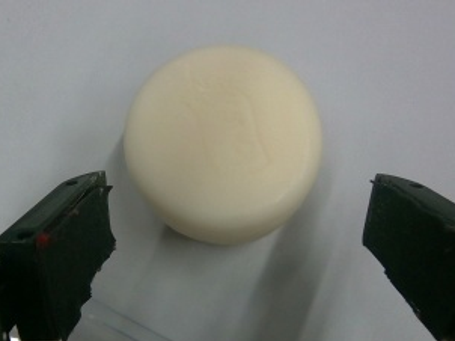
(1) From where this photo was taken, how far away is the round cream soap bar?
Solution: 10.0cm
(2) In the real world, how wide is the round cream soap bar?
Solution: 6.1cm
